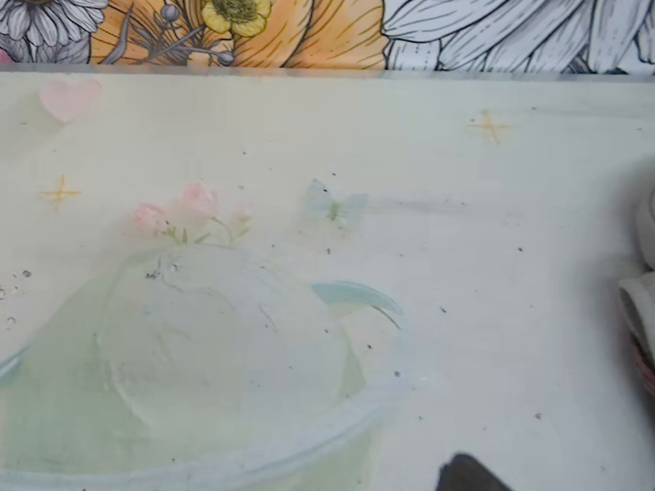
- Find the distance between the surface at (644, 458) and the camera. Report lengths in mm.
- 307 mm
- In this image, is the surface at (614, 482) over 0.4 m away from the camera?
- no
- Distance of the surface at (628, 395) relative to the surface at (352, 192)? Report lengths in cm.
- 18.2 cm
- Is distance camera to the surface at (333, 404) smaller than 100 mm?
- no
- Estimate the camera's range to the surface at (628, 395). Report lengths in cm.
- 32.4 cm
